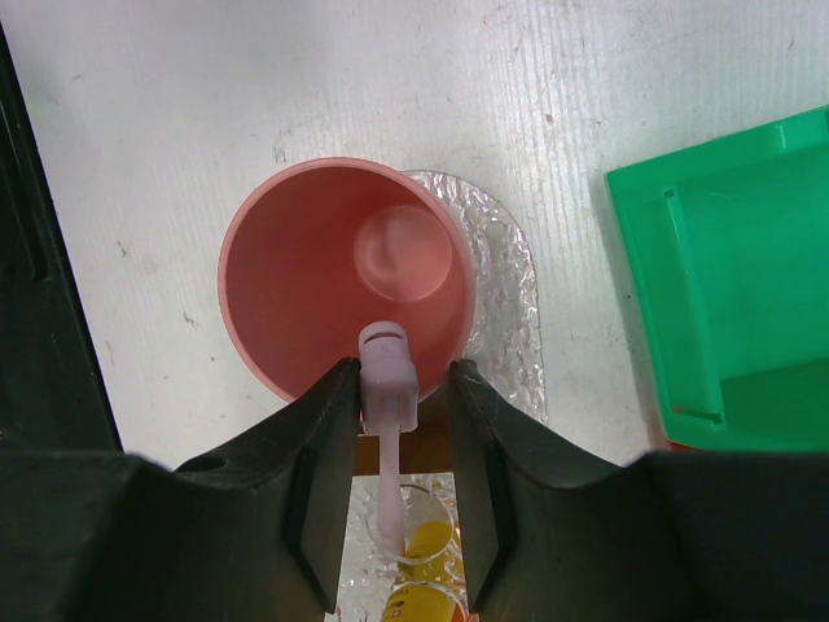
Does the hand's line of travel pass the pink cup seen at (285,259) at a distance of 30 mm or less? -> No
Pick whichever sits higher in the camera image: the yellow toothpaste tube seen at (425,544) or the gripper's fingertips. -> In the camera image, the gripper's fingertips appear higher than the yellow toothpaste tube seen at (425,544).
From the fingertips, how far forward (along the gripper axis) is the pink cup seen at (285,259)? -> Estimated 4.9 cm.
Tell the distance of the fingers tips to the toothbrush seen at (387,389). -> I estimate 1.5 cm.
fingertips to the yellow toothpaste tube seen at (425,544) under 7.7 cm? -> No
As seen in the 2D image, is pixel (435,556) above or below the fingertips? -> Pixel (435,556) appears below the fingertips in the 2D image.
